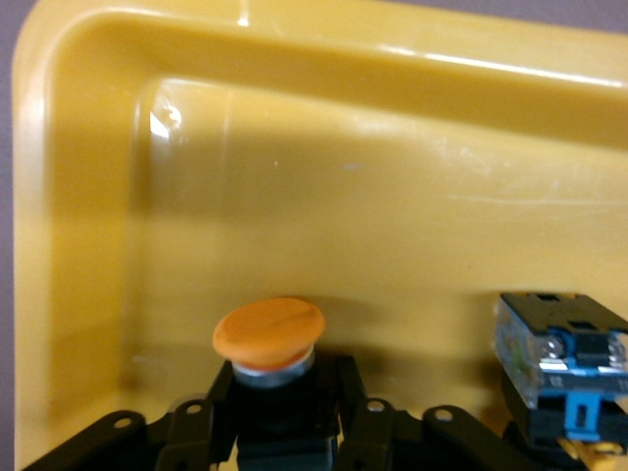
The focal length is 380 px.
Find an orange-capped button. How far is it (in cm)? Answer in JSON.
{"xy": [268, 334], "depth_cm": 12.7}
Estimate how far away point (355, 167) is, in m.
0.137
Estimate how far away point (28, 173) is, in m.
0.122
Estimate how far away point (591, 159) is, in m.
0.126
